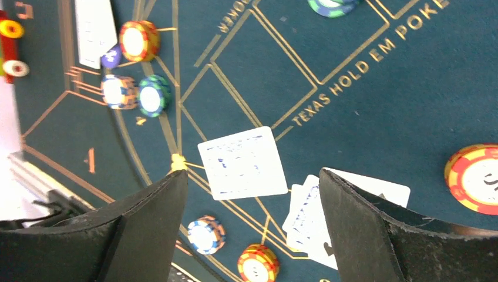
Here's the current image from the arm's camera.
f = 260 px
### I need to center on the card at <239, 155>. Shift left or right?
Left

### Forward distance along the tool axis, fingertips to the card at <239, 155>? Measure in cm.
8.1 cm

